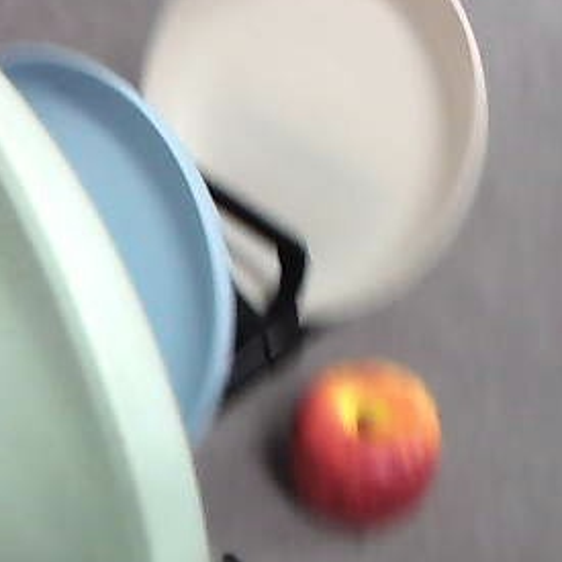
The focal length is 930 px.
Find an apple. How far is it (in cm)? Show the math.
Pixel: (364, 442)
Edge pixels: (287, 445), (440, 445)
Span in pixels = 440 - 287 = 153 px
Physical span ≈ 6.9 cm
Depth = focal length * physical span / span in pixels = 930 * 6.9 / 153 = 41.9 cm
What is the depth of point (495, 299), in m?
0.543
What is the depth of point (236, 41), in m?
0.519
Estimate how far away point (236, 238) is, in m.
0.522
